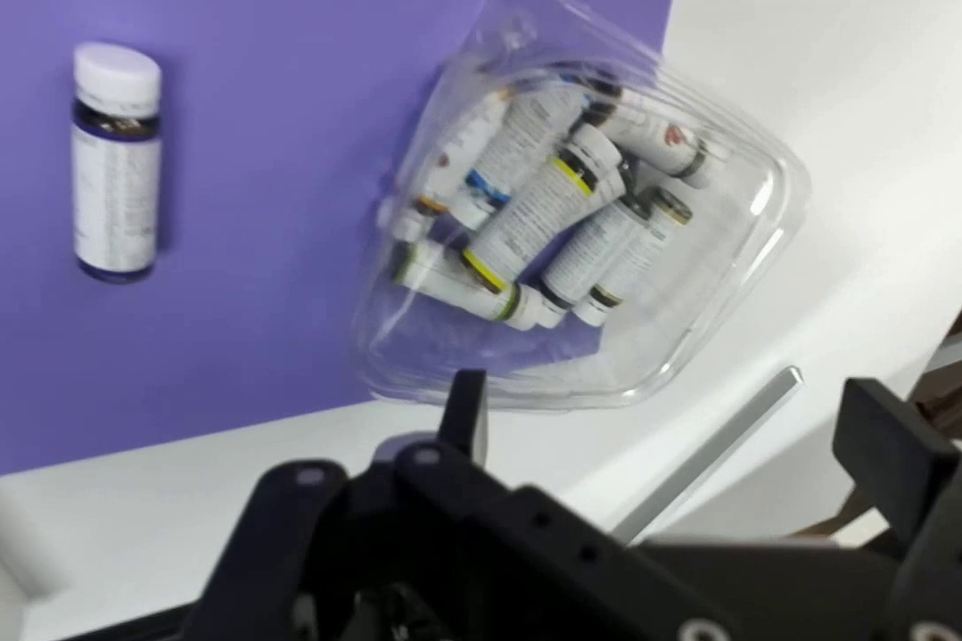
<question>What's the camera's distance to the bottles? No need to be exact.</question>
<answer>266 mm</answer>
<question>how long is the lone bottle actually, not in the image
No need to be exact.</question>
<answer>78 mm</answer>
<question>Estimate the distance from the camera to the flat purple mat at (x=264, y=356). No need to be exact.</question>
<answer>316 mm</answer>
